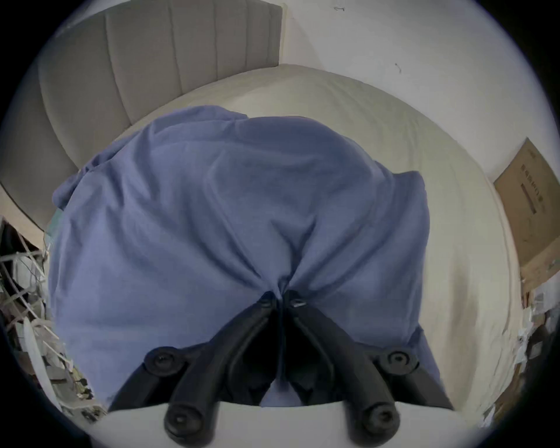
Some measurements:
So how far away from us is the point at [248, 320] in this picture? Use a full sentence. The distance from the camera to the point at [248, 320] is 7.3 cm.
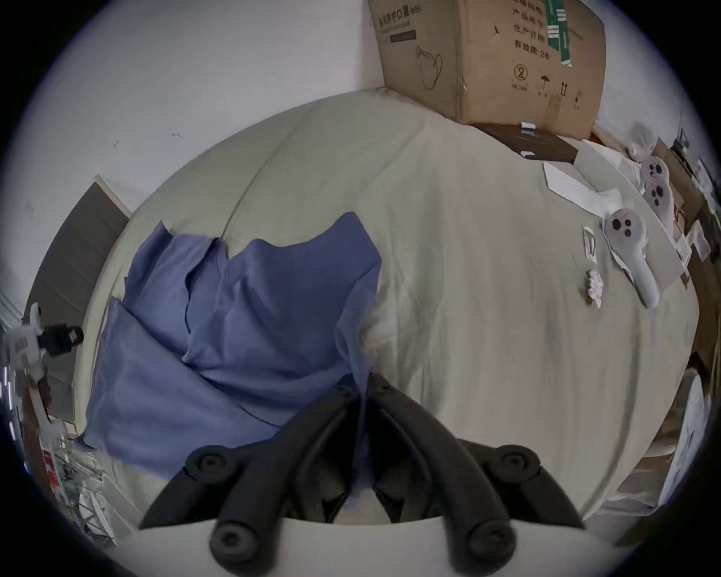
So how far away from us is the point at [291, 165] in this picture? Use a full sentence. The distance from the camera to the point at [291, 165] is 30.1 cm.
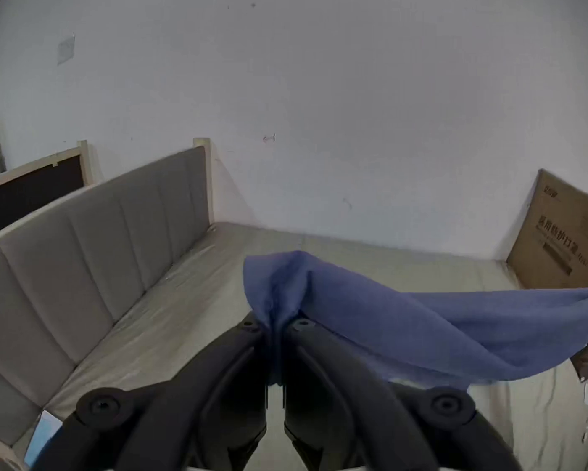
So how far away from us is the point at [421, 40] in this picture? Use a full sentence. The distance from the camera to the point at [421, 40] is 57.1 cm.
